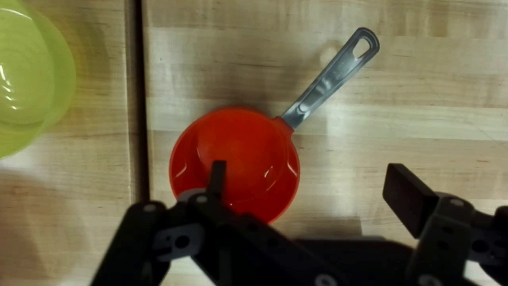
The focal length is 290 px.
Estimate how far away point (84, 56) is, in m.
0.22
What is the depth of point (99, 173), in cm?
24.3
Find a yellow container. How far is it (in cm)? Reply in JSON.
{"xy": [37, 68], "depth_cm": 22.3}
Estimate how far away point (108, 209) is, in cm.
25.0
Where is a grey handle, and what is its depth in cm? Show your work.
Location: (344, 64)
Edge pixels: (286, 122), (374, 33)
Size in pixels = √((374 − 286)² + (122 − 33)²) = 125 px
True size ≈ 8.0 cm
Distance = focal length × true size ÷ size in pixels = 290 × 8.0 ÷ 125 = 18.6 cm
